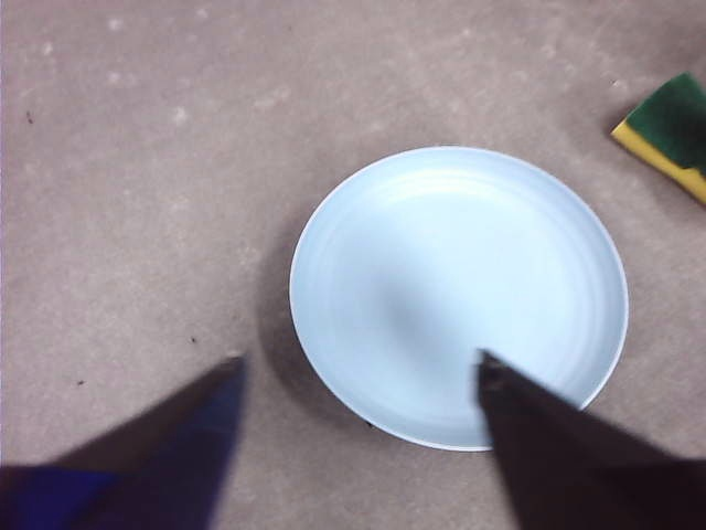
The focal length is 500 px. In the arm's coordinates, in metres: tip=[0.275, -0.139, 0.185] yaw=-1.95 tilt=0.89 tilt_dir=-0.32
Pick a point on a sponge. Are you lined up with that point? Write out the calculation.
Sponge: at (663, 131)
Spot straight below the gripper: (384, 471)
Error right in the picture: about 0.197 m
Error up in the picture: about 0.210 m
Picture right, in the arm's axes = (cos(yaw), sin(yaw)) = (cos(-1.95), sin(-1.95)) = (-0.370, -0.929)
Picture up, in the arm's axes = (-sin(yaw), cos(yaw)) = (0.929, -0.370)
Move = error right * picture right + error up * picture up = 0.197 * (-0.370, -0.929) + 0.210 * (0.929, -0.370) = (0.122, -0.261) m
New position = tip + move = (0.275, -0.139) + (0.122, -0.261) = (0.397, -0.400) m
Length of the move = sqrt(0.122^2 + (-0.261)^2) = 0.288 m
Lined up (within 0.02 m)? 0.288 >= 0.02, so no
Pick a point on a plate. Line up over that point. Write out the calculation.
Plate: at (447, 253)
Spot straight below the gripper: (384, 471)
Error right in the picture: about 0.046 m
Error up in the picture: about 0.133 m
Picture right, in the arm's axes = (cos(yaw), sin(yaw)) = (cos(-1.95), sin(-1.95)) = (-0.370, -0.929)
Picture up, in the arm's axes = (-sin(yaw), cos(yaw)) = (0.929, -0.370)
Move = error right * picture right + error up * picture up = 0.046 * (-0.370, -0.929) + 0.133 * (0.929, -0.370) = (0.107, -0.092) m
New position = tip + move = (0.275, -0.139) + (0.107, -0.092) = (0.382, -0.231) m
Length of the move = sqrt(0.107^2 + (-0.092)^2) = 0.141 m
Lined up before moving (within 0.02 m)? 0.141 >= 0.02, so no
